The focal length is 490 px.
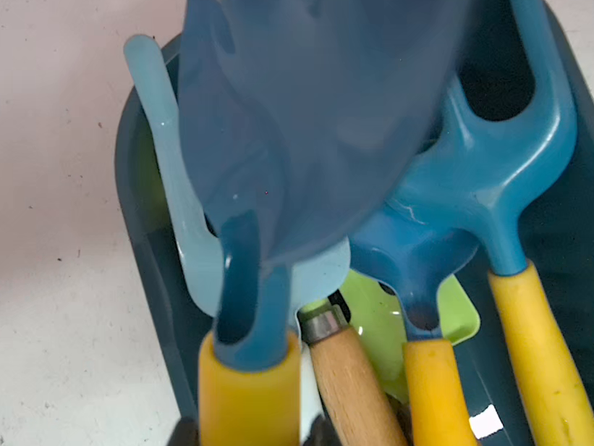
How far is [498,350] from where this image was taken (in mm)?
239

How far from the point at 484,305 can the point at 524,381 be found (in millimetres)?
33

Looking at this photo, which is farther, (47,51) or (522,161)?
(47,51)

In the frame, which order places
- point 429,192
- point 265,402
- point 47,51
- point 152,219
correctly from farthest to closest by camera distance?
point 47,51 → point 429,192 → point 152,219 → point 265,402

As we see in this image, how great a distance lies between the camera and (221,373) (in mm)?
75

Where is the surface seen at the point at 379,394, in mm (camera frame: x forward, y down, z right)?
(197, 60, 30)

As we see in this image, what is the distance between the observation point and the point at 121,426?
22.5cm

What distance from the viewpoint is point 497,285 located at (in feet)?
0.67

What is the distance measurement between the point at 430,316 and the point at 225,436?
13.0cm

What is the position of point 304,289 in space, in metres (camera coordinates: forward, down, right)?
(0.184, 0.022, 0.002)

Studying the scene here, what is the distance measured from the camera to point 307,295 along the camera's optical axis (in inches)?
7.32

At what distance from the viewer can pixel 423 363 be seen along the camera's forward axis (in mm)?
184

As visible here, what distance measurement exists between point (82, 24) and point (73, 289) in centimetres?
12.2

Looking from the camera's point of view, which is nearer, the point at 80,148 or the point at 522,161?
the point at 522,161

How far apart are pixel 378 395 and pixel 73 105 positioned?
0.598ft

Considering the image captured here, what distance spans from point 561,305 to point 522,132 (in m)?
0.08

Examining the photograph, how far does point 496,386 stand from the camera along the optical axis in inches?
9.48

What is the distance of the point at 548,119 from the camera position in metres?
0.18

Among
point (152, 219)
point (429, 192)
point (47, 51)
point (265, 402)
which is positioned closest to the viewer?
point (265, 402)

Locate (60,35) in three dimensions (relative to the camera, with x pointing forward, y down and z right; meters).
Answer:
(0.223, -0.087, -0.118)

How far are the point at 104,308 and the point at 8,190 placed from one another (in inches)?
2.81

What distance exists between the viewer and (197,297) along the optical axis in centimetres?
17.6
